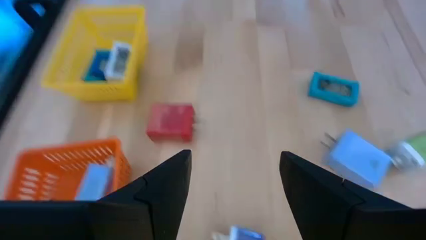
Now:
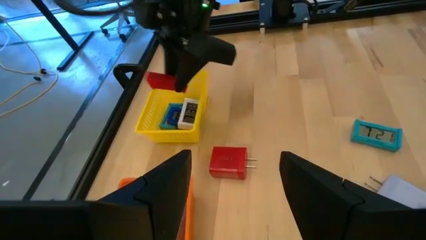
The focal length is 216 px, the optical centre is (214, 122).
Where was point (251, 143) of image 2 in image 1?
[199, 98]
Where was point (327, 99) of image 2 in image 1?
[286, 49]
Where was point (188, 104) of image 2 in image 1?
[120, 51]
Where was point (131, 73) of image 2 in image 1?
[41, 7]
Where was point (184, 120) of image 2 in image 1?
[114, 71]
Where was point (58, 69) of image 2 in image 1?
out of view
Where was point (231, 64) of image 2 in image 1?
moved
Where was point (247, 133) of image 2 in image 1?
[195, 87]
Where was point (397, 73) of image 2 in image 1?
[356, 23]
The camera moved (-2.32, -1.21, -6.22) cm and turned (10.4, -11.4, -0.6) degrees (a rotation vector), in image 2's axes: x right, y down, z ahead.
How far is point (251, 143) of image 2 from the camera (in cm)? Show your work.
Match in image 1: (199, 98)
Lens distortion: small
Corrected for the turn = (199, 98) rotated by (-10.4, 11.4, 0.6) degrees = (242, 138)
Parallax in x = 242 - 251 = -9 px, too small to triangulate
Depth ≈ 38.0 cm
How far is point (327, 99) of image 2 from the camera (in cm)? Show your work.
Match in image 1: (286, 49)
Lens distortion: small
Corrected for the turn = (286, 49) rotated by (-10.4, 11.4, 0.6) degrees = (334, 87)
Parallax in y = 87 - 99 = -12 px
Pixels from centre = 87 - 122 = -35 px
Depth = (focal length × move down - pixels from centre × move ahead) / parallax = (216 × (-1.21) - (-35) × (-6.22)) / (-12) = (-261.36 - 217.7) / (-12) = -479.06 / (-12) = 39.9 cm
